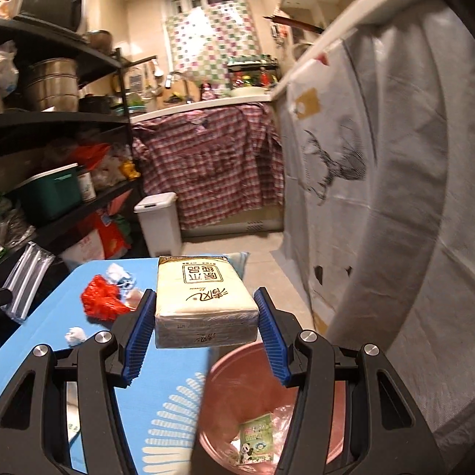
depth to the lifted tissue pack (centimeters) ... 11.1
the lifted tissue pack grasp width (centimeters) ... 5.0
the pink bin depth estimate (centimeters) ... 35.6
